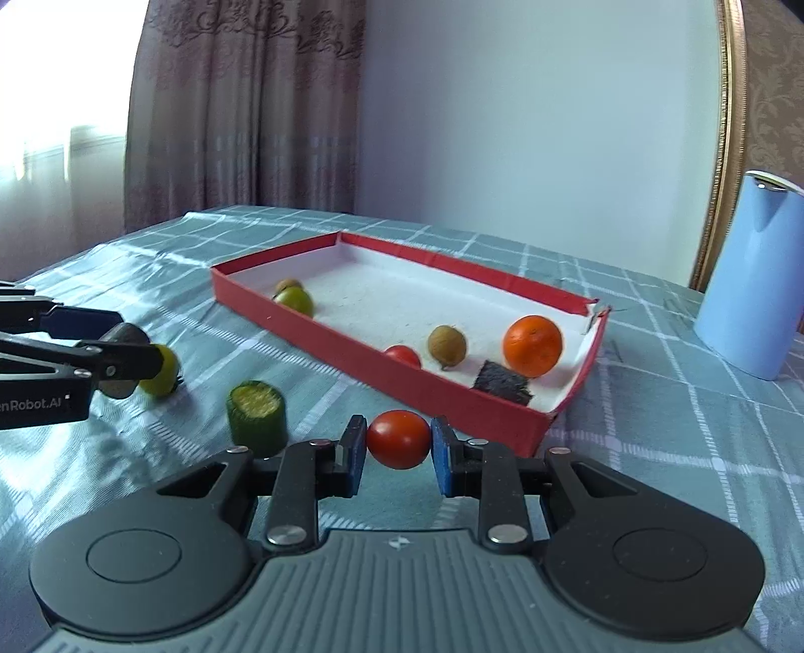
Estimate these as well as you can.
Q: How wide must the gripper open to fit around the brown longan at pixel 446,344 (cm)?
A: approximately 3.0 cm
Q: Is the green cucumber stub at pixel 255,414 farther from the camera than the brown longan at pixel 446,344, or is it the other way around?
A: the brown longan
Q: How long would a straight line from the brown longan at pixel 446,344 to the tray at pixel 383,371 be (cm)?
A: approximately 5.6 cm
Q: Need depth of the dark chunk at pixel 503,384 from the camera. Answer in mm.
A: approximately 199 mm
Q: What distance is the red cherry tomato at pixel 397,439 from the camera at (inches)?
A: approximately 5.0 in
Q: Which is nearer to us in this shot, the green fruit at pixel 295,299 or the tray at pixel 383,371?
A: the tray
